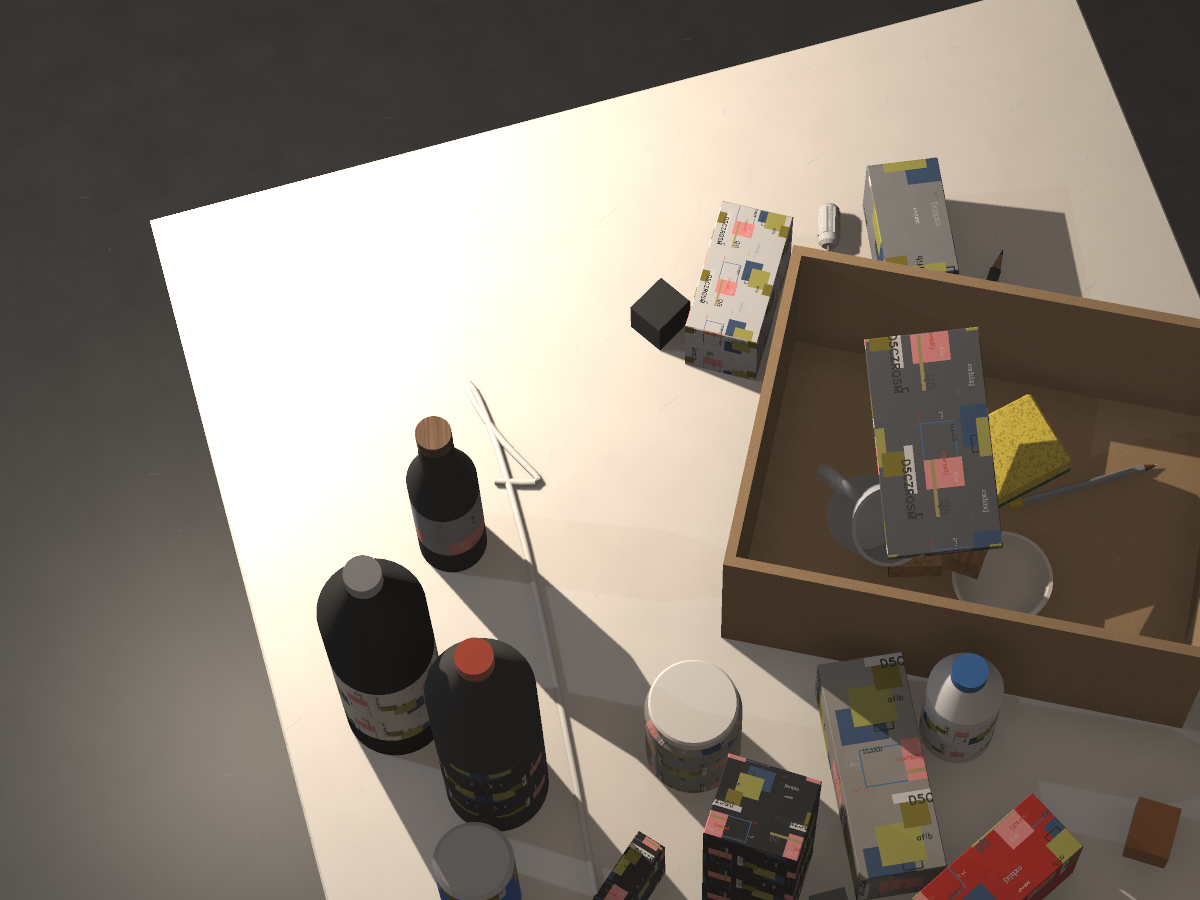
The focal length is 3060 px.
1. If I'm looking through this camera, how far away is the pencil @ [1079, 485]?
8.8 feet
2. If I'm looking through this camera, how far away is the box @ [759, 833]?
7.8 feet
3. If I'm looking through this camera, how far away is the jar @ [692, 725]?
8.2 feet
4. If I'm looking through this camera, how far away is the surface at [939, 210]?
8.9 feet
